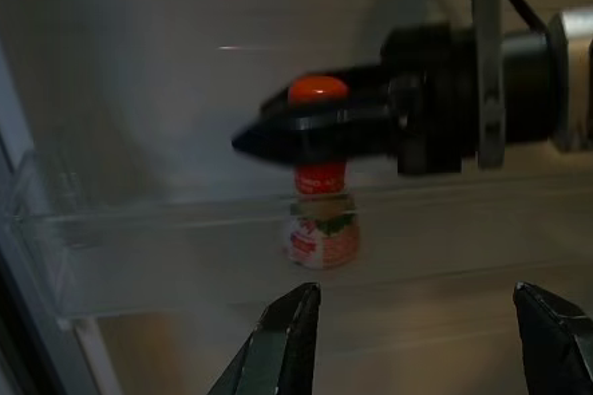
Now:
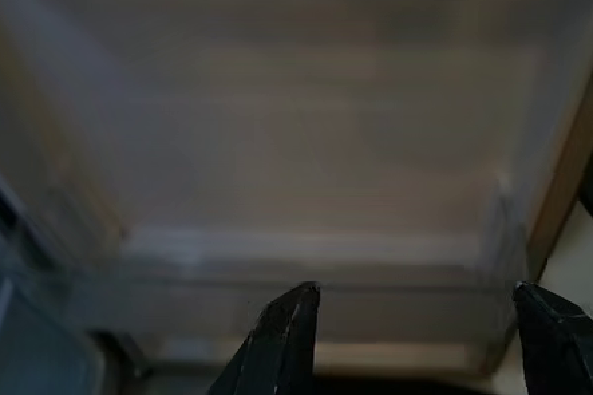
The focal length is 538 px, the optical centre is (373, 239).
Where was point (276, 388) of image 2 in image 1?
on the gripper
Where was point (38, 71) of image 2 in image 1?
[187, 354]
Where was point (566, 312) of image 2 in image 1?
on the gripper
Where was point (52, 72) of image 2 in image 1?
[201, 352]
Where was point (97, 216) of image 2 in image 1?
out of view
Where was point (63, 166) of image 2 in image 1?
out of view
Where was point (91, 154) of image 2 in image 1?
out of view
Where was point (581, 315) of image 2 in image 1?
on the gripper
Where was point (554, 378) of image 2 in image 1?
on the gripper
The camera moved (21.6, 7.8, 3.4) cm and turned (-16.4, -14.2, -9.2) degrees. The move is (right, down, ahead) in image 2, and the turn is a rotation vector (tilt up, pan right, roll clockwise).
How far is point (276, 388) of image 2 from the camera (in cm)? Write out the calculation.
Same point in image 1: it moves with the camera, so can't triangulate
Depth by eye ≈ 7.8 cm
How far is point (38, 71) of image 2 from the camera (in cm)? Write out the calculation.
Same point in image 1: (187, 354)
Lens distortion: small
Without the rotation = (187, 354) rotated by (16.4, 14.2, 9.2) degrees = (326, 177)
Shift in x = 326 - 38 = 288 px
Pixels from centre = 326 - 373 = -47 px
Depth = (focal length · move right - pixels from centre · move ahead) / shift = (538 · 21.6 - (-47) · 3.4) / 288 = (11620.8 - (-159.8)) / 288 = 11780.6 / 288 = 40.9 cm
